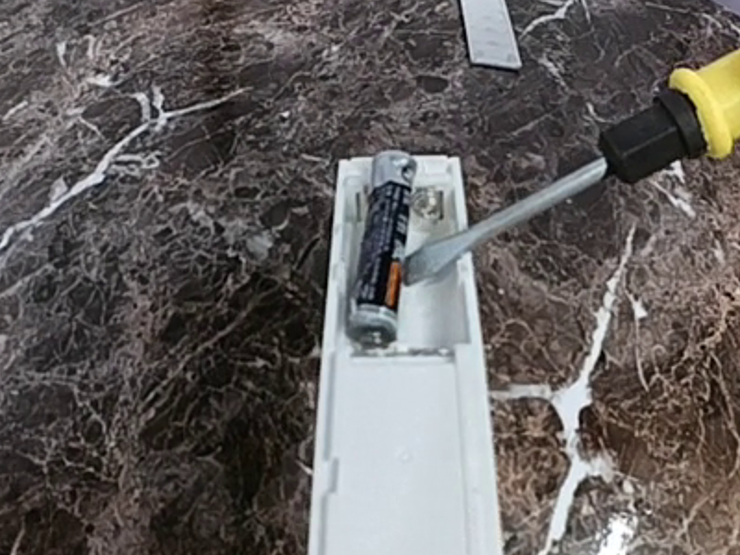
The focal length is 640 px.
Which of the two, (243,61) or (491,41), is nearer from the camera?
(243,61)

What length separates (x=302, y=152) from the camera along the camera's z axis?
10.94 inches

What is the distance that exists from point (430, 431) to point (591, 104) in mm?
280

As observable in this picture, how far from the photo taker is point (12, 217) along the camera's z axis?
24.2 cm

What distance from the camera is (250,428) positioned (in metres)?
0.204

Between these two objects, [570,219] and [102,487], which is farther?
[570,219]

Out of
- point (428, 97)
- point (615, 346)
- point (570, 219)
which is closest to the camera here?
point (615, 346)

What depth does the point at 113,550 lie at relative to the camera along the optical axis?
17.5cm

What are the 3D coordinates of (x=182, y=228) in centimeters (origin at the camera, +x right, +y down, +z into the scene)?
(-7.5, -2.0, 24.7)

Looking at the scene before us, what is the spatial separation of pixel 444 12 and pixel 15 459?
0.326m

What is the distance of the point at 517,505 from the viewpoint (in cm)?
19.8

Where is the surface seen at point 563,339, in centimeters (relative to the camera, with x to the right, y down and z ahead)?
(7.5, 2.4, 23.7)

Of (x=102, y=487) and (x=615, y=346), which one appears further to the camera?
(x=615, y=346)

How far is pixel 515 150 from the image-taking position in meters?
0.295

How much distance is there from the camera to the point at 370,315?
11.6 centimetres

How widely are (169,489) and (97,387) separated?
46 mm

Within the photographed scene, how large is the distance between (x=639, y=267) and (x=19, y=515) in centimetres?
26.3

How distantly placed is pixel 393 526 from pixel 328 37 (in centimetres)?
29.6

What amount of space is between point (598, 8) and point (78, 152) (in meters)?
0.340

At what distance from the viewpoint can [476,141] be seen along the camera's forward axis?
0.295 metres

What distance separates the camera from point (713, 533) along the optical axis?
19.6 centimetres

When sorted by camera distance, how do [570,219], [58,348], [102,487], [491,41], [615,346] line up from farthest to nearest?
[491,41] > [570,219] > [615,346] > [58,348] > [102,487]

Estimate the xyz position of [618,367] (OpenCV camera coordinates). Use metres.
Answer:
(0.097, 0.034, 0.233)
